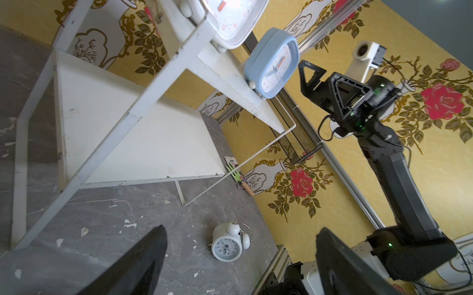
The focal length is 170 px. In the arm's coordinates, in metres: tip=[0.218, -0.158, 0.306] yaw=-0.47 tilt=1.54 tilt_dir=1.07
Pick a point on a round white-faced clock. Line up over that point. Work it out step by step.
Round white-faced clock: at (230, 240)
Where the gripper would land: below the image
Gap right in the image: about 0.241 m
Gap up in the image: about 0.201 m
Image right, in the arm's axes = (cos(yaw), sin(yaw)) = (cos(-0.47), sin(-0.47)) = (0.892, -0.453)
Image up, in the arm's axes = (-sin(yaw), cos(yaw)) = (0.453, 0.892)
Move = gap right * image right + gap up * image up = 0.241 * (0.892, -0.453) + 0.201 * (0.453, 0.892) = (0.306, 0.070) m
Target = tip + move = (0.218, -0.158) + (0.306, 0.070) = (0.524, -0.088) m
Distance to move = sqrt(0.306^2 + 0.070^2) = 0.314 m
Lined up to begin with (within 0.02 m)? 0.314 >= 0.02, so no
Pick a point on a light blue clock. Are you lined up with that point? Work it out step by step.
Light blue clock: at (273, 59)
Where the gripper would land: below the image
Gap right in the image: about -0.020 m
Gap up in the image: about 0.205 m
Image right, in the arm's axes = (cos(yaw), sin(yaw)) = (cos(-0.47), sin(-0.47)) = (0.892, -0.453)
Image up, in the arm's axes = (-sin(yaw), cos(yaw)) = (0.453, 0.892)
Move = gap right * image right + gap up * image up = -0.020 * (0.892, -0.453) + 0.205 * (0.453, 0.892) = (0.075, 0.192) m
Target = tip + move = (0.218, -0.158) + (0.075, 0.192) = (0.293, 0.034) m
Distance to move = sqrt(0.075^2 + 0.192^2) = 0.206 m
Lined up (within 0.02 m)? 0.206 >= 0.02, so no
